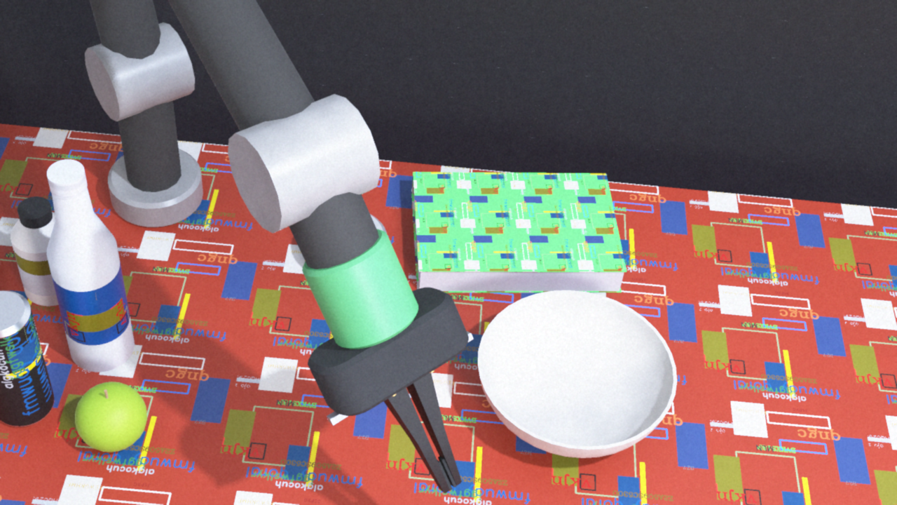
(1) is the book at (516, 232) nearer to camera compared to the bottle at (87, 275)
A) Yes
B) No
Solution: B) No
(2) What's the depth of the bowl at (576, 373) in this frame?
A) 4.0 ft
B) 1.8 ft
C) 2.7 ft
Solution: A) 4.0 ft
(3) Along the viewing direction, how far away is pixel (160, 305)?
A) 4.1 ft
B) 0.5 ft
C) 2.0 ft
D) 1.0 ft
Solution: A) 4.1 ft
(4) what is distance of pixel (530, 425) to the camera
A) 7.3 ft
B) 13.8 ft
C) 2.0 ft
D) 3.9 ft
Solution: D) 3.9 ft
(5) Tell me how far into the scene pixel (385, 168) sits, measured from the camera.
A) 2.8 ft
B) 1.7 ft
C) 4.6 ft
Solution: C) 4.6 ft
